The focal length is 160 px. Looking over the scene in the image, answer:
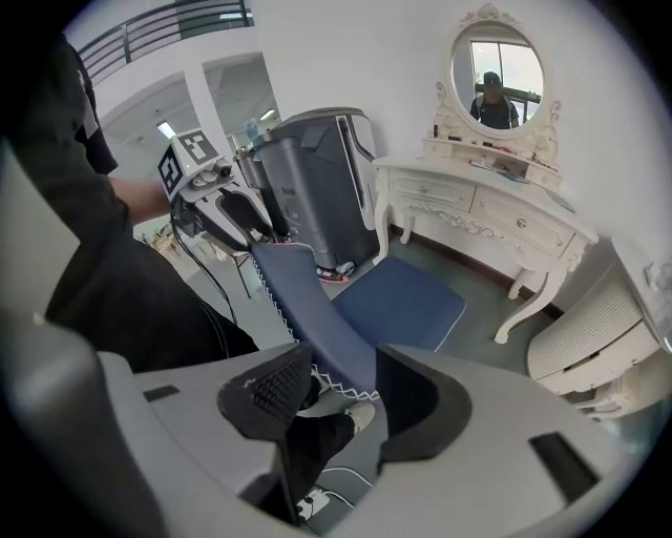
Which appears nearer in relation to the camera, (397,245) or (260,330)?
(260,330)

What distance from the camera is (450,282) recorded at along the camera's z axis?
1011 mm

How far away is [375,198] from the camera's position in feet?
3.361

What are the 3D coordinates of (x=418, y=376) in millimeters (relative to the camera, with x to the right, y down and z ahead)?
(41, 56, 67)

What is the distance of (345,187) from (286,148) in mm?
390

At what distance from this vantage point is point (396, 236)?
1.443 meters

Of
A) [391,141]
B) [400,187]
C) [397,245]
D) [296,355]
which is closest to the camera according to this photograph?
[296,355]

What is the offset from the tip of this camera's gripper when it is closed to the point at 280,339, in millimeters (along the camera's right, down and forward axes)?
(-378, 430, 869)

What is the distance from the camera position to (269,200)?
135.4 centimetres

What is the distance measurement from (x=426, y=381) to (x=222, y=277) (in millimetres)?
2040

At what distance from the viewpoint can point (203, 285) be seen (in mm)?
1579

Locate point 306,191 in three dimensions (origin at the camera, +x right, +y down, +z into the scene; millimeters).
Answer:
(-173, -404, 791)

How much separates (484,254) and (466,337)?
23.88 inches

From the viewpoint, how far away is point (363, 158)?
2.762 ft

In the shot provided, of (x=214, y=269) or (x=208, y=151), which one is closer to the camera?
(x=208, y=151)

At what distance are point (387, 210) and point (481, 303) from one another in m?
0.880

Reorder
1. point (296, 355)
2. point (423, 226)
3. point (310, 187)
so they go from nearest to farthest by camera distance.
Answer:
point (296, 355)
point (310, 187)
point (423, 226)

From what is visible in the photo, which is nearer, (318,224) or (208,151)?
(208,151)

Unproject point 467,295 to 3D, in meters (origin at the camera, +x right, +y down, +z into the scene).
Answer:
(0.886, 0.193, 0.909)

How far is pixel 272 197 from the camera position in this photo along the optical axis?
129.4cm

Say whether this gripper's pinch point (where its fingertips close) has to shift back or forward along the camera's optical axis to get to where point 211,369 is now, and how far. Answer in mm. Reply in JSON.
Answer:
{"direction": "back", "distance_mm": 55}

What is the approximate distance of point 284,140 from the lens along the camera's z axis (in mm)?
607

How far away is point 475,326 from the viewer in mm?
766

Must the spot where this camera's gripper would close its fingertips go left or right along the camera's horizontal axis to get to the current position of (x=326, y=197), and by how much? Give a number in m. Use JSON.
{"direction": "left", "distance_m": 0.064}

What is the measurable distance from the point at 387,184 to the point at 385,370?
0.847m

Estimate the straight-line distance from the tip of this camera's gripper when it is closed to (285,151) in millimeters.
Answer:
871
